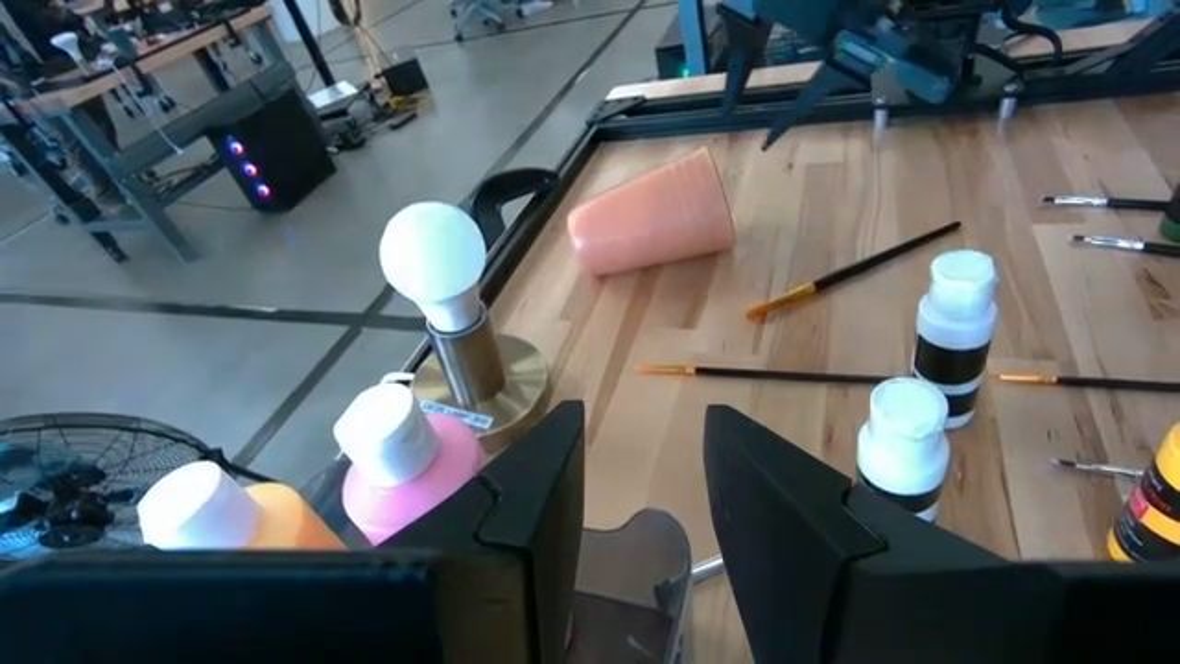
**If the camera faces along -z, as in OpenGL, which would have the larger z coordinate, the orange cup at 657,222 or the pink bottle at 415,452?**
the pink bottle

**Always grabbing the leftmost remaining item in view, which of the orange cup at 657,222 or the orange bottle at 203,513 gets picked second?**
the orange cup

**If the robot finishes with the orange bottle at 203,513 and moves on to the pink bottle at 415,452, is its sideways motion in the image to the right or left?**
right

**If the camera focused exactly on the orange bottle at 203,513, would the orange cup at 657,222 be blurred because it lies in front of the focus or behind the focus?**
behind the focus

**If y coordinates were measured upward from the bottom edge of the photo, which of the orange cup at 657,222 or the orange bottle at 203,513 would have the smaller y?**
the orange bottle

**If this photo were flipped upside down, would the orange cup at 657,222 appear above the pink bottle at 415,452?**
no

